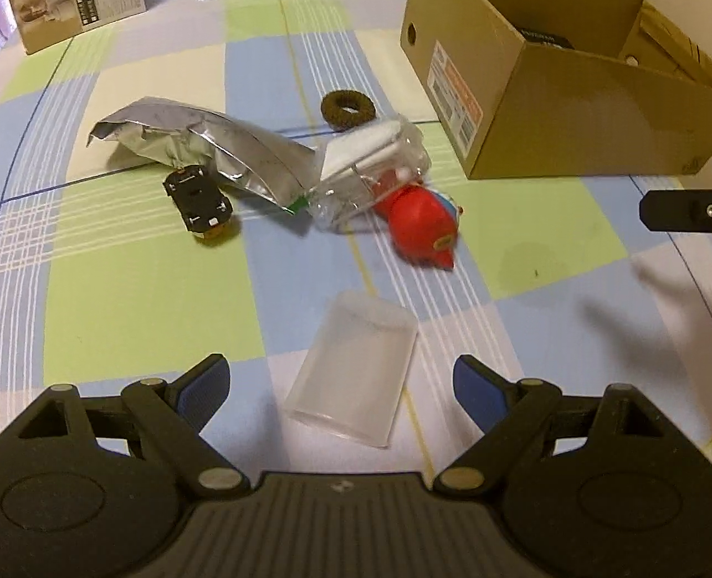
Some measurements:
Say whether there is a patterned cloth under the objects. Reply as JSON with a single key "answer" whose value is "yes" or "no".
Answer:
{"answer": "yes"}
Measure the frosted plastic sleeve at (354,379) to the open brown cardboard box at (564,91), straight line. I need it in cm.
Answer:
23.3
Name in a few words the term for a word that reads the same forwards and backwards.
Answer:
A palindrome
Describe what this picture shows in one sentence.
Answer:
An open black gripper is over a table with a checked cloth, with a frosted plastic object between its jaws and a silver foil packet, a small black toy car, a red toy, a brown ring and a cardboard box beyond it.
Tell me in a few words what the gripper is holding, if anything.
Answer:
Nothing; it's empty
